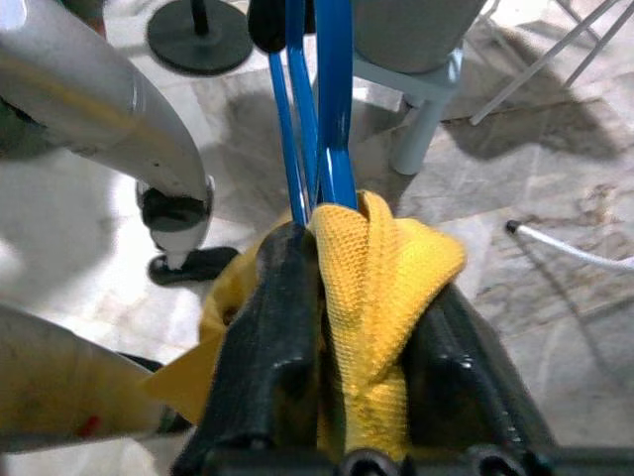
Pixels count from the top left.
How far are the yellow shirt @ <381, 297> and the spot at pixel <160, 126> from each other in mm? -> 360
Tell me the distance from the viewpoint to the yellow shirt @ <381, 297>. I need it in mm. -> 63
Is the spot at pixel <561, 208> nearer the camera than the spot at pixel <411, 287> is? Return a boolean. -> False
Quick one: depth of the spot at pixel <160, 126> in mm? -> 369
